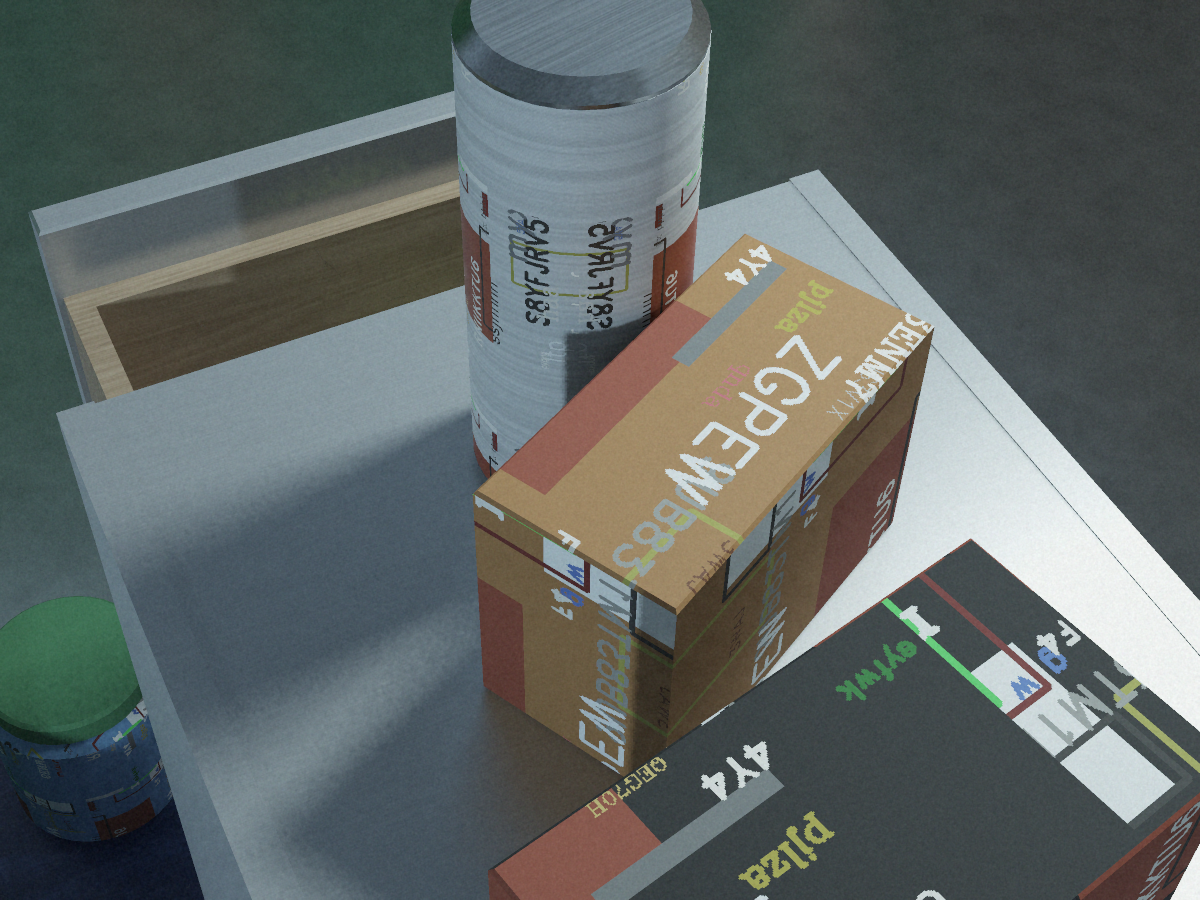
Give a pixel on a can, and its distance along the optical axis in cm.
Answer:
(571,192), 36.8 cm

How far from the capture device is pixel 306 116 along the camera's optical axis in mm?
2773

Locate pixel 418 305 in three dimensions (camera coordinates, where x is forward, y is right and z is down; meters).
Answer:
(0.501, -0.050, -0.040)

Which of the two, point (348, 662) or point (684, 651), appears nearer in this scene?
point (684, 651)

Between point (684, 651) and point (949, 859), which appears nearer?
point (949, 859)

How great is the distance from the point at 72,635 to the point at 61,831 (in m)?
0.106

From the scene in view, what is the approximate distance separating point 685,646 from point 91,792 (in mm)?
597

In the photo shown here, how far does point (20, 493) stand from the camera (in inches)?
89.14

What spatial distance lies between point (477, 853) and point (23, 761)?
0.538 metres

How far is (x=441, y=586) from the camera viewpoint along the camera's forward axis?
0.437 m

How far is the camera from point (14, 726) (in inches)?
33.32

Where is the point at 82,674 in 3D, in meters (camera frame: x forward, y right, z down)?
(0.863, -0.246, 0.107)

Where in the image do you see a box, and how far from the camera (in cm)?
(695, 503), 36.4 cm

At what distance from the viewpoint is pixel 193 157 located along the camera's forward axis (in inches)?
106.44

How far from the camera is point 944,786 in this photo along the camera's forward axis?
1.027 ft

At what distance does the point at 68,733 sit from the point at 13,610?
137.4 cm

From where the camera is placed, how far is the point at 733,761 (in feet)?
1.036

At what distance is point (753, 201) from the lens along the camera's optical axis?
0.533m

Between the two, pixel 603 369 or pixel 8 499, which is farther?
pixel 8 499
